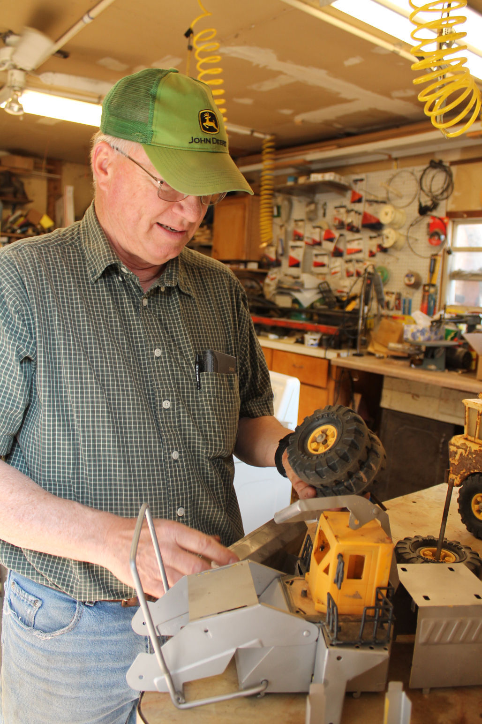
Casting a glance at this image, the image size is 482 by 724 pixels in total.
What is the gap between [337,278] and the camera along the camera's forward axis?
5.18 m

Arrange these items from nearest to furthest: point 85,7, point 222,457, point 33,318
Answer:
point 33,318 → point 222,457 → point 85,7

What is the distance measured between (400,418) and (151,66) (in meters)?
3.14

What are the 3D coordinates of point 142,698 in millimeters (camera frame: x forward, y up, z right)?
(731, -487, -142)

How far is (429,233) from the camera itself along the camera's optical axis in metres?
4.36

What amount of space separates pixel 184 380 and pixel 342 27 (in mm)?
1922

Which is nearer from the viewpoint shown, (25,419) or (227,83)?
(25,419)

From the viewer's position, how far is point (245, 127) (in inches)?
191

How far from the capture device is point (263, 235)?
5.01 m

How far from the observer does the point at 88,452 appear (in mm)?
1015

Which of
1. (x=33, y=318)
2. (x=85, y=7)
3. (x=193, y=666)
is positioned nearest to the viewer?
(x=193, y=666)

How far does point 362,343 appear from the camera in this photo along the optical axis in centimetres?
420

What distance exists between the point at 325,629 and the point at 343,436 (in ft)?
0.94

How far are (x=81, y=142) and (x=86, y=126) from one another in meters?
1.03

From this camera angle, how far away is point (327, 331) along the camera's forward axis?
4.14m

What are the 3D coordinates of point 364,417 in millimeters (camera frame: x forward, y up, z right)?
(4328, -471, 1057)

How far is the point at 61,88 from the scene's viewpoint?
11.3 feet

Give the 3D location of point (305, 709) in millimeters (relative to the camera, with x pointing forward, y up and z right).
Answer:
(694, -476, 89)

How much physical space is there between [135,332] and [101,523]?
428mm

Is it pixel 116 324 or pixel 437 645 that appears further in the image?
pixel 116 324

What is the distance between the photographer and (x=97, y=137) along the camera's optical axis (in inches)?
44.9

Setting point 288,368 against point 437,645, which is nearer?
point 437,645

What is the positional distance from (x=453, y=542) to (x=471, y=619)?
0.36 m
